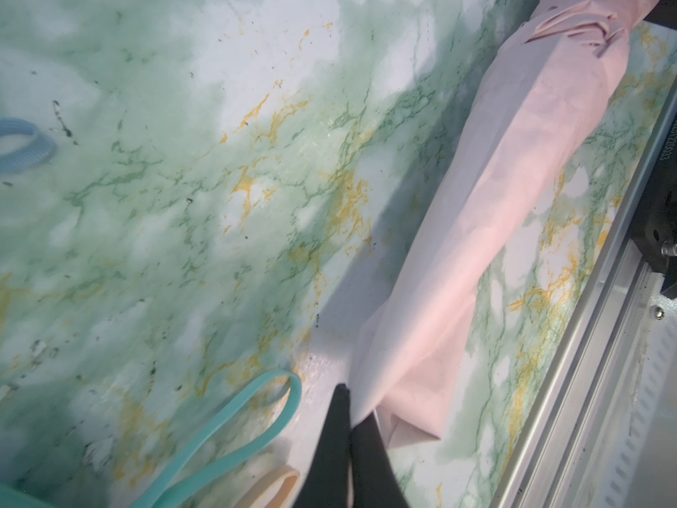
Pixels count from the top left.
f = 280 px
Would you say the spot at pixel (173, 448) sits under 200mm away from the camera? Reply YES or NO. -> YES
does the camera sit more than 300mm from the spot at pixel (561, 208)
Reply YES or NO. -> NO
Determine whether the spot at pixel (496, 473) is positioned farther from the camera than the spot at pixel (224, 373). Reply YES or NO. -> YES
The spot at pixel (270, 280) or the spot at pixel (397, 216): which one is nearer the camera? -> the spot at pixel (270, 280)
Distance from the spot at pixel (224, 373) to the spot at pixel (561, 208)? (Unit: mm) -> 228mm
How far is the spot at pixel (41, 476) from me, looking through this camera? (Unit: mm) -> 103mm
